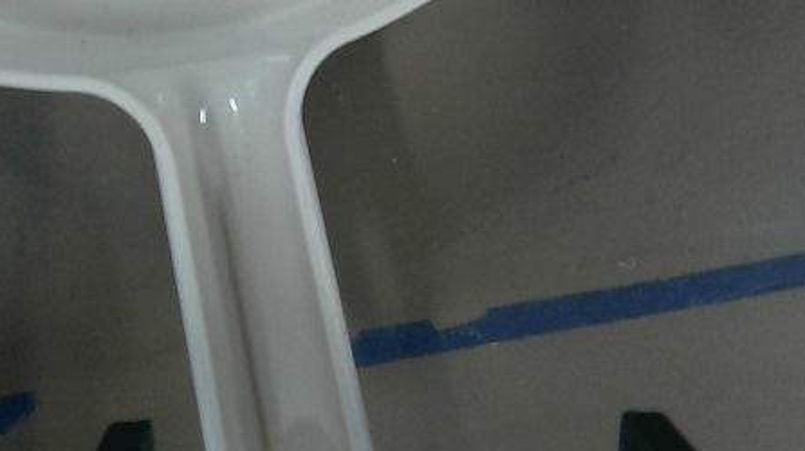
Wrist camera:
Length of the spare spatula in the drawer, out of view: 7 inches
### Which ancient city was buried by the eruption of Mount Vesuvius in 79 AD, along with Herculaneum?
Pompeii

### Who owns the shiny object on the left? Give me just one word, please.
Unknown

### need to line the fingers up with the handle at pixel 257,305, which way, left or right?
Left.

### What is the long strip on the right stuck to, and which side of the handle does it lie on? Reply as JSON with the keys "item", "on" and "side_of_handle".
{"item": "blue tape", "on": "grey-brown surface", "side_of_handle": "right"}

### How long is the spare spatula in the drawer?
7 inches

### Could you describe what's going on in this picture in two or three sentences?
A glossy white object with a long, grooved handle extends down from the top left over a dull grey-brown surface. A strip of blue tape with a ragged edge runs across the surface, and another bit of blue shows at the lower left. Two dark tips, probably the gripper's fingers, poke in at the bottom edge.

